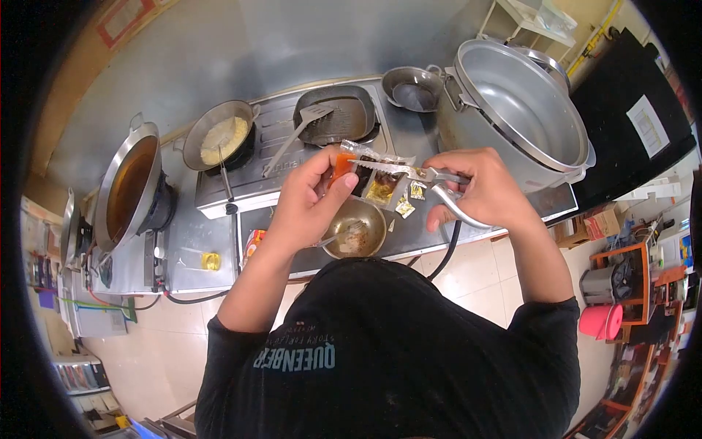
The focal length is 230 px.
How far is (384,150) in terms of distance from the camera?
671 mm

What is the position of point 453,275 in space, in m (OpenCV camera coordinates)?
(0.655, 0.425, 1.591)

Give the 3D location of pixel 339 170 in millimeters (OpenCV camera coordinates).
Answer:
(-29, -50, 228)

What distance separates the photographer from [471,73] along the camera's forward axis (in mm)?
514

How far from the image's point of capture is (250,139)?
25.90 inches

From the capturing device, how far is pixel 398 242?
0.70m

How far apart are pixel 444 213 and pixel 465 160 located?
0.205 ft

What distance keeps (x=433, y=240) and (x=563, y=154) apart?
21.48 inches

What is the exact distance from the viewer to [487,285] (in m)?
1.52

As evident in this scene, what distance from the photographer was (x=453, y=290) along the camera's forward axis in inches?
64.55

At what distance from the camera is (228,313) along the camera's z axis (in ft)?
0.90

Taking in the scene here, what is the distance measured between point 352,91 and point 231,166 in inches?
18.62

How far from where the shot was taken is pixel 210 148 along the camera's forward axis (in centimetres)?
59.2

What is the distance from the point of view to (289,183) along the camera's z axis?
0.743ft

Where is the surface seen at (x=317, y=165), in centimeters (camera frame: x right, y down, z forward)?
(-5.2, -5.6, 22.6)
